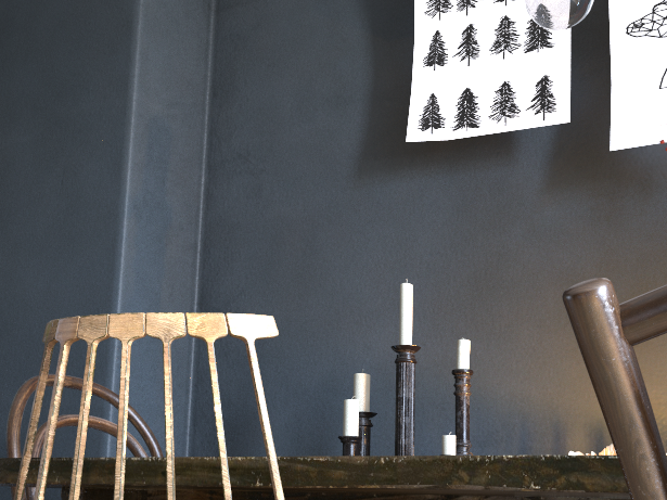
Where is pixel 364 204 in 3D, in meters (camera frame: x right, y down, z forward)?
(0.08, -0.12, 2.47)

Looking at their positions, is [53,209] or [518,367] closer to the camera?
[518,367]

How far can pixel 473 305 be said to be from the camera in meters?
2.24

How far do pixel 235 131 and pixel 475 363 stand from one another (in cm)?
102

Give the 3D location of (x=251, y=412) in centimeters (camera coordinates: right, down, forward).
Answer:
(-22, 43, 250)

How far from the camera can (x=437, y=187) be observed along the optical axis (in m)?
2.37

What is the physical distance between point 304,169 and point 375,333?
1.69 ft

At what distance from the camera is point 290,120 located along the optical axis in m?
2.66

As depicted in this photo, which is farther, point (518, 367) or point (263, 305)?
point (263, 305)

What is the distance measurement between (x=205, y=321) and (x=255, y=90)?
196 centimetres

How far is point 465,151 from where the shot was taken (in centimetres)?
235

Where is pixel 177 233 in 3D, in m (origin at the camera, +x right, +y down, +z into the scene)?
(-0.43, -0.04, 2.66)

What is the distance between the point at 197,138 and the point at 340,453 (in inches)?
40.2

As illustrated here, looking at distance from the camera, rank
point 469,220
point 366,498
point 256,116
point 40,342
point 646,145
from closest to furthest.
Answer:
point 366,498 → point 646,145 → point 469,220 → point 40,342 → point 256,116

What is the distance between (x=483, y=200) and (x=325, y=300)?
0.48 metres

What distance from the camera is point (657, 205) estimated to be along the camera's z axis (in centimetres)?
207

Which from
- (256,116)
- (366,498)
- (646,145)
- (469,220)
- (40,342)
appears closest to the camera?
(366,498)

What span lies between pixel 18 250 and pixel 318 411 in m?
0.97

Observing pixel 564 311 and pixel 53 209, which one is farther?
pixel 53 209

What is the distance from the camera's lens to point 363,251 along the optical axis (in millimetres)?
2435

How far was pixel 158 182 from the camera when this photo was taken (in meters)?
2.62

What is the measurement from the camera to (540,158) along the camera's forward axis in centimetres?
224

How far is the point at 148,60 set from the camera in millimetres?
2643
